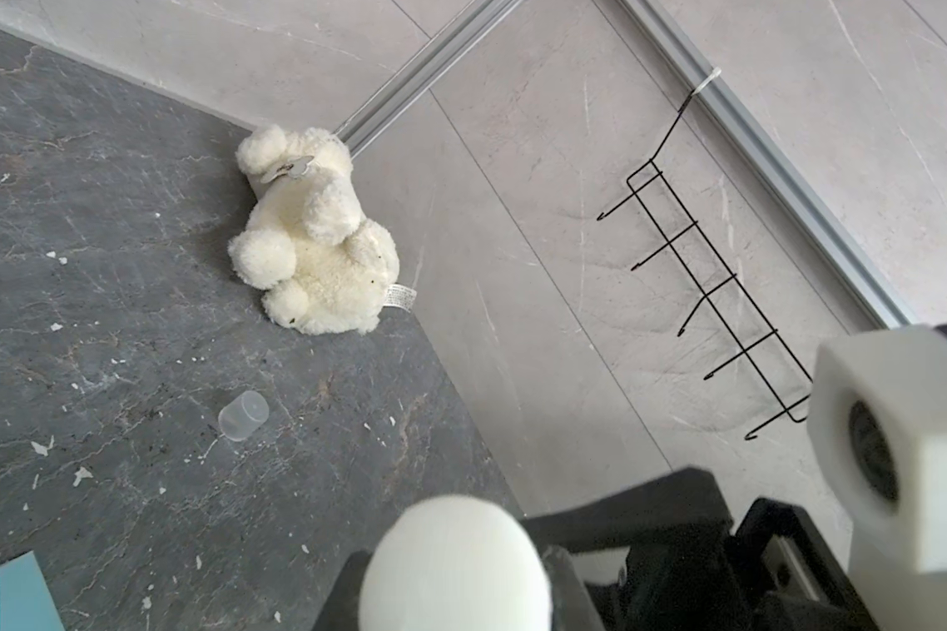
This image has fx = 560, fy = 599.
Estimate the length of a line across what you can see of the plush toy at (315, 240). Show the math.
True size ≈ 20.7 cm
Edges: (307, 333), (325, 130)
Apparent size = √((325 - 307)² + (333 - 130)²) = 204 px
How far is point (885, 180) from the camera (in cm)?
63.3
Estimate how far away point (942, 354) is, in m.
0.097
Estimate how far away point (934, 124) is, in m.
0.617
